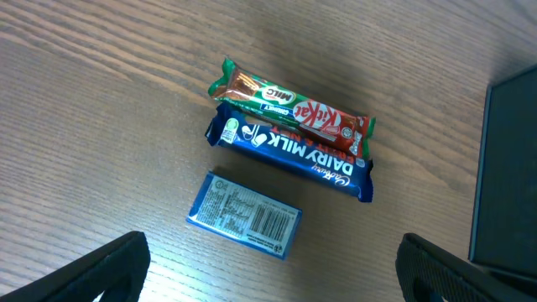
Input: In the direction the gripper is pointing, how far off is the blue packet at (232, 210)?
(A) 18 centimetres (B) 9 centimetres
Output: B
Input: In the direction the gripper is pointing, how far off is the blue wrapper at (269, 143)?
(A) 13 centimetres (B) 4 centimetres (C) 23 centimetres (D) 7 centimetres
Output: A
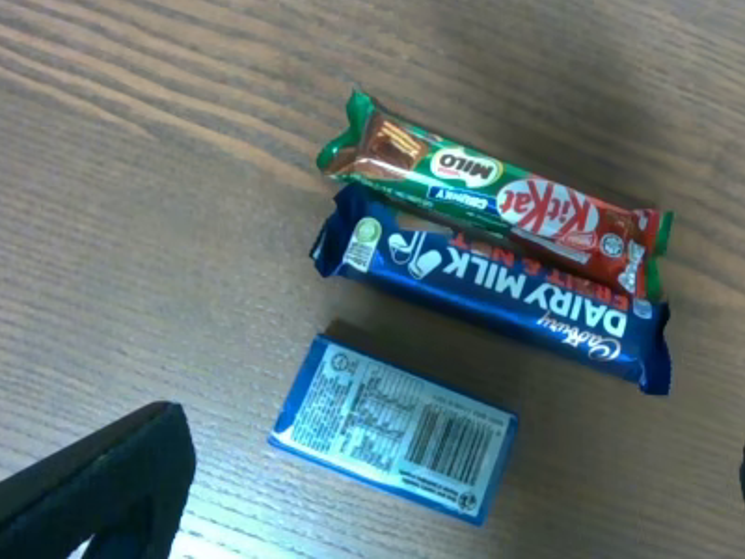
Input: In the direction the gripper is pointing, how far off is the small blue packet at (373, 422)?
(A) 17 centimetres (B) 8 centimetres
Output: B
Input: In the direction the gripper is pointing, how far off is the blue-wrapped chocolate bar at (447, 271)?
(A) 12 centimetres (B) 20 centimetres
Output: A
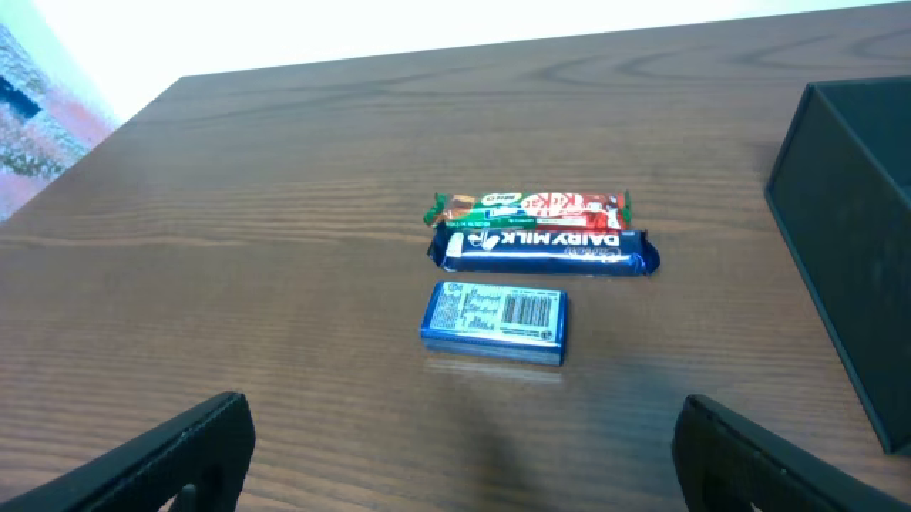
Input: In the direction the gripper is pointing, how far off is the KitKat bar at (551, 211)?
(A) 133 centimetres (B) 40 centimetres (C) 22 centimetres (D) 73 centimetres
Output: C
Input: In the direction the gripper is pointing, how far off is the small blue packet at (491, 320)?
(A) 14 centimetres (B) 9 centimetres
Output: A
